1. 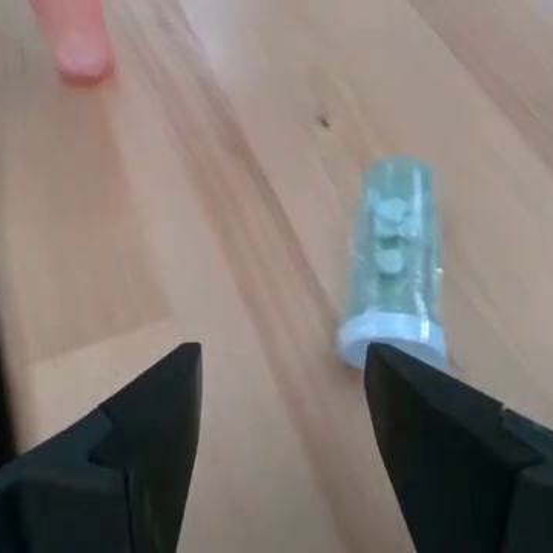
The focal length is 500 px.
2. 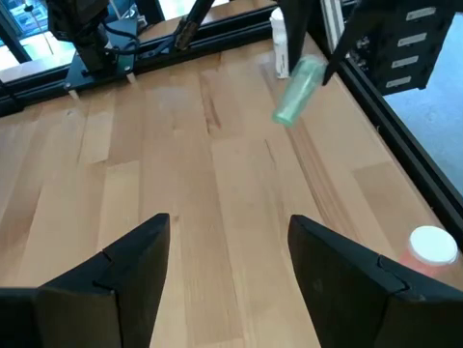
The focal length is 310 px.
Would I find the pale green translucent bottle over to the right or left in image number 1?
right
